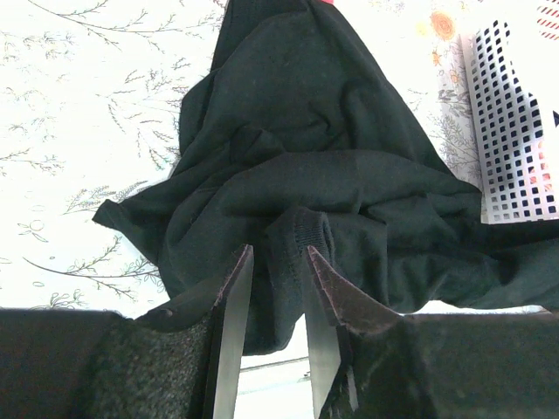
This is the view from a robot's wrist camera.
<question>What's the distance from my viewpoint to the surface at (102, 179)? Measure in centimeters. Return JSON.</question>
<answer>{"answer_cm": 26.3}</answer>
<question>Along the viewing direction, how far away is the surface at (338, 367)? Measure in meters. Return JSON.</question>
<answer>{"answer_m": 0.057}</answer>
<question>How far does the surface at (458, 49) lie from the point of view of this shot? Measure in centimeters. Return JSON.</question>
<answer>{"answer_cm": 43.2}</answer>
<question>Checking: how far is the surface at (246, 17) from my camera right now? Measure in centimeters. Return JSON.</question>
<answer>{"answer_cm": 30.3}</answer>
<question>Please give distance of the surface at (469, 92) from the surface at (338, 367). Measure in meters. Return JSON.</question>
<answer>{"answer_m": 0.464}</answer>
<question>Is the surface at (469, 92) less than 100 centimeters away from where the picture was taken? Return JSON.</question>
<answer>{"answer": true}</answer>
